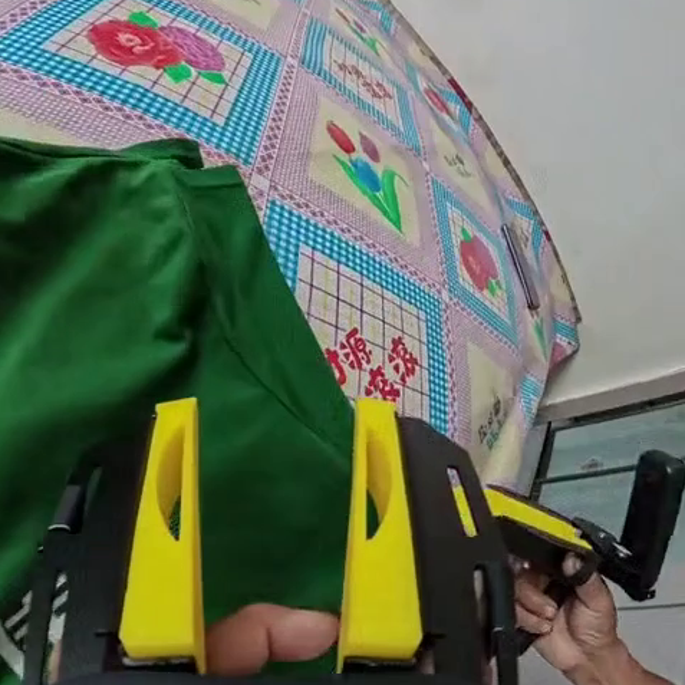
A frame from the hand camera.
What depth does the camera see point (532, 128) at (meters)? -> 1.03
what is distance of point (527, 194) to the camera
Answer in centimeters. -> 109
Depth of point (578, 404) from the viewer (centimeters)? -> 121
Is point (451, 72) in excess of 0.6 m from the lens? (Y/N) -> Y
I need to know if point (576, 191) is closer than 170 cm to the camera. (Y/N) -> Y
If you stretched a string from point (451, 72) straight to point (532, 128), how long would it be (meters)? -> 0.28
